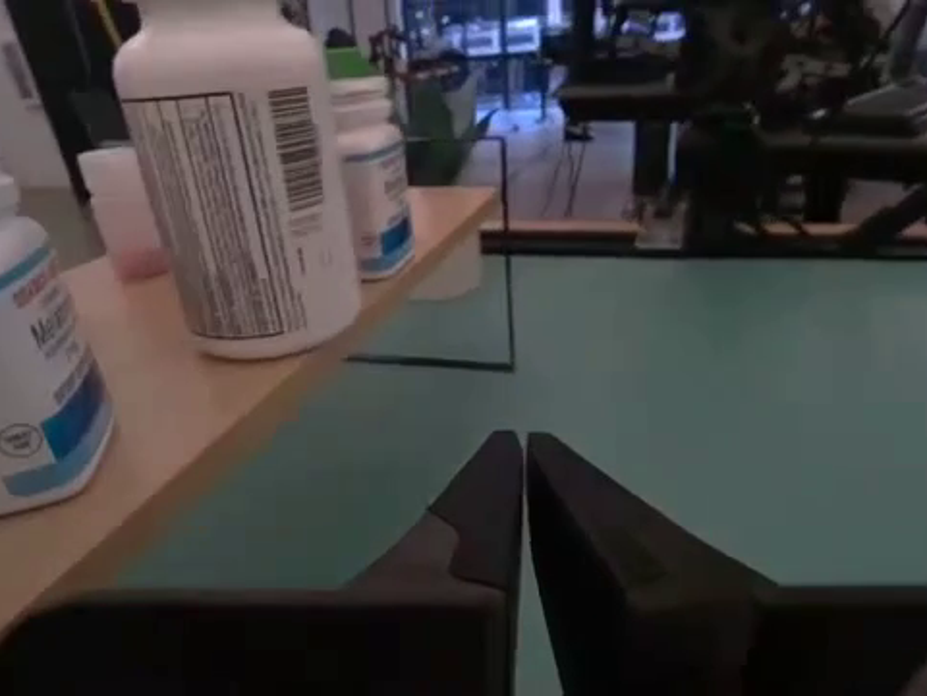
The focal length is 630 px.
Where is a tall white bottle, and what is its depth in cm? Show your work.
Pixel: (240, 176)
Endpoints: (146, 194), (336, 146)
Apparent size = sqrt((336 - 146)**2 + (194 - 146)**2) = 196 px
True size ~ 6.0 cm
Distance = focal length * true size / apparent size = 630 * 6.0 / 196 = 19.3 cm
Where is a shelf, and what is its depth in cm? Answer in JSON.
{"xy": [232, 408], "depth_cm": 18.8}
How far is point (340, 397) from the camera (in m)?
0.49
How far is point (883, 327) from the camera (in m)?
0.52
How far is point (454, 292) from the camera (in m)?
0.66
